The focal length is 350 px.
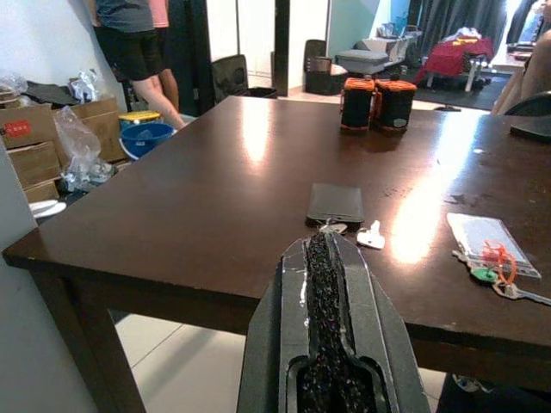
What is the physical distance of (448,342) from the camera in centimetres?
28.6

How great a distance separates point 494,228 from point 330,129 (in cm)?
39.3

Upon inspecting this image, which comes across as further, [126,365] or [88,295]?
[126,365]

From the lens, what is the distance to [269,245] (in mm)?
373

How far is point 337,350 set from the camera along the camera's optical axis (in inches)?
2.64

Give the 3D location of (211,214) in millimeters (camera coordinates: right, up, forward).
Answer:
(-77, -1, 426)

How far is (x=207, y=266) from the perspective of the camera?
0.344 meters

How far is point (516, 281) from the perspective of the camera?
33.0 centimetres

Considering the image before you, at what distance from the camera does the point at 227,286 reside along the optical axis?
0.320 m

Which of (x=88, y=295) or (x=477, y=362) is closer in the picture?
(x=477, y=362)

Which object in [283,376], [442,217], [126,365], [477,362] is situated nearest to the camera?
[283,376]

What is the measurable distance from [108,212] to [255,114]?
47.3cm

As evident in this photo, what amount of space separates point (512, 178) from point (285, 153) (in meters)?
0.348

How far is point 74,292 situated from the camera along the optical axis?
0.407 m

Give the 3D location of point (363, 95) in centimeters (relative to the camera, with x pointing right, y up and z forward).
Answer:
(16.8, 22.7, 68.5)

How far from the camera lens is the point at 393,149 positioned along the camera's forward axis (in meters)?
0.629

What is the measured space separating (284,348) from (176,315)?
314 millimetres

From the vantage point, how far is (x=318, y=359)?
0.067m

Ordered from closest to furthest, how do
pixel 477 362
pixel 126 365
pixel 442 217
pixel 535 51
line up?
pixel 477 362 → pixel 442 217 → pixel 126 365 → pixel 535 51

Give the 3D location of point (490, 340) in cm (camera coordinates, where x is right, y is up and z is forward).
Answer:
(16.5, -9.7, 27.7)

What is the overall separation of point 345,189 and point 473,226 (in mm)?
158

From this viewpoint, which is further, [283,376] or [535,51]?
[535,51]

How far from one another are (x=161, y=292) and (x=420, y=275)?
243mm
